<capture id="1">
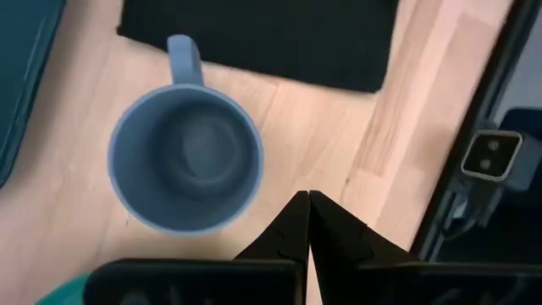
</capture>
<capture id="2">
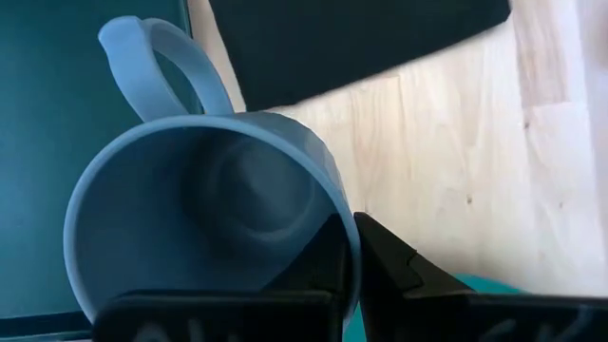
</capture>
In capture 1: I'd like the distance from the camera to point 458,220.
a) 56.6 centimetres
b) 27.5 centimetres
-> b) 27.5 centimetres
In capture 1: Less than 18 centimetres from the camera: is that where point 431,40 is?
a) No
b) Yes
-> a) No
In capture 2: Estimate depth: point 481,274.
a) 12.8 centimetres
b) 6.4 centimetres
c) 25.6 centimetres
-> c) 25.6 centimetres
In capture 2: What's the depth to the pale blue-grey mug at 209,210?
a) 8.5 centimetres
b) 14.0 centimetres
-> b) 14.0 centimetres
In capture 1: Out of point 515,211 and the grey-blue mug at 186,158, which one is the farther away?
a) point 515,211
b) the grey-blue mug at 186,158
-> a) point 515,211
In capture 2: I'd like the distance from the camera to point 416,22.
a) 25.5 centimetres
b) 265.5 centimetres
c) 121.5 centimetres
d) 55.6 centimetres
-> a) 25.5 centimetres
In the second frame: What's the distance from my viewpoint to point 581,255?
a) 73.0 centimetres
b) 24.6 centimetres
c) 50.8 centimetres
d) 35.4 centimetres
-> b) 24.6 centimetres
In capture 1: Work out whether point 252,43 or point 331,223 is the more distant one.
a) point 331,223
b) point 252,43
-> b) point 252,43
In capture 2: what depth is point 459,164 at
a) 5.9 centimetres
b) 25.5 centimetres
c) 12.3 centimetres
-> b) 25.5 centimetres
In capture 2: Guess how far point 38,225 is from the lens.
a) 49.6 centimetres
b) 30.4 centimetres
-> b) 30.4 centimetres
